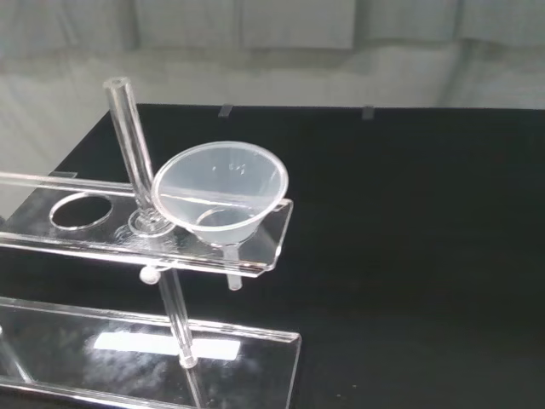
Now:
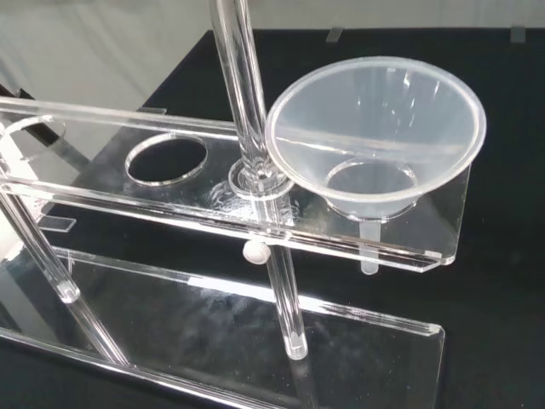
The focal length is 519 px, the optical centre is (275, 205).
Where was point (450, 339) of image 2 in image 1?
[307, 343]
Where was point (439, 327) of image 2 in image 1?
[298, 334]
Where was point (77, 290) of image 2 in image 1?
[1, 329]
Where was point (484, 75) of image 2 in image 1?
[341, 144]
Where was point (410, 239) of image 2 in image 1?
[251, 256]
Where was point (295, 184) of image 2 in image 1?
[175, 225]
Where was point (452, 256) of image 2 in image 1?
[273, 265]
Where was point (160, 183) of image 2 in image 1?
[77, 228]
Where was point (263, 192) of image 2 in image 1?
[154, 231]
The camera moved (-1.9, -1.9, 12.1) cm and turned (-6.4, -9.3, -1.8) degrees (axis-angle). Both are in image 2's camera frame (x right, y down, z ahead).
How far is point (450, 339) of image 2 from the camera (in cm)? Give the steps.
In image 1: (307, 343)
Lens distortion: small
With the camera's turn undone = (307, 343) rotated by (6.4, 9.3, 1.8) degrees = (388, 287)
Shift in x = 388 - 450 = -62 px
Pixels from centre = 388 - 275 = 113 px
Depth = (focal length * move right - pixels from centre * move ahead) / shift = (519 * (-1.9) - 113 * 12.1) / (-62) = (-986.1 - 1367.3) / (-62) = -2353.4 / (-62) = 38.0 cm
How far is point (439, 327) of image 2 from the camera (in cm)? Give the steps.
In image 1: (298, 334)
Lens distortion: small
With the camera's turn undone = (298, 334) rotated by (6.4, 9.3, 1.8) degrees = (379, 278)
Shift in x = 379 - 439 = -60 px
Pixels from centre = 379 - 275 = 104 px
Depth = (focal length * move right - pixels from centre * move ahead) / shift = (519 * (-1.9) - 104 * 12.1) / (-60) = (-986.1 - 1258.4) / (-60) = -2244.5 / (-60) = 37.4 cm
